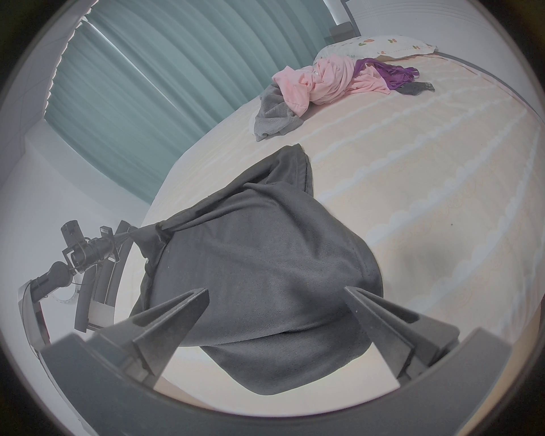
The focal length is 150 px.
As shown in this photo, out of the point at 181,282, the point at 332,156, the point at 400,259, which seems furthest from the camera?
the point at 181,282

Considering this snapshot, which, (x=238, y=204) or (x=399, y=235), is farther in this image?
(x=238, y=204)

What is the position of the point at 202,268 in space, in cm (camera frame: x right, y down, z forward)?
(-11.8, 8.6, 22.8)

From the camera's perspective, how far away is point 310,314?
0.114 m

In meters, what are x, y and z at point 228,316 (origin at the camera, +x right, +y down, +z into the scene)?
(-0.053, 0.121, 0.157)

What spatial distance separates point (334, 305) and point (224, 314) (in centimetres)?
13.5

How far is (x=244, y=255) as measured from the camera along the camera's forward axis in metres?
0.197

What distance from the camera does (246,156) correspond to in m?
0.359

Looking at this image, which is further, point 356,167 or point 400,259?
point 356,167

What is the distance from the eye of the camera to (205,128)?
133.2cm

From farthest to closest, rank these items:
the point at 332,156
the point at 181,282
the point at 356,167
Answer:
the point at 181,282
the point at 332,156
the point at 356,167

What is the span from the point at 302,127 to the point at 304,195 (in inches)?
8.63

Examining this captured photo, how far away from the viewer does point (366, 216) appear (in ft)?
0.463

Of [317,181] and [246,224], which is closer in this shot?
[317,181]

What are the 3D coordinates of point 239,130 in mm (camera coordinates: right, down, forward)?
(-133, -362, 543)

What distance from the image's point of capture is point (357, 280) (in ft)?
0.370

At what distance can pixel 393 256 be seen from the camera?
109 mm

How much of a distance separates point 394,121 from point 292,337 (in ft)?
1.112

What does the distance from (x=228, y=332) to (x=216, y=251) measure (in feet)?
0.416

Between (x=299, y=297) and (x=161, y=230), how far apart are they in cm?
40.2

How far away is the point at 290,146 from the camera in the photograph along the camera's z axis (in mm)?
241

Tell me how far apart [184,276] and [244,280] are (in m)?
0.156

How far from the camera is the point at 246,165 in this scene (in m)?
0.331
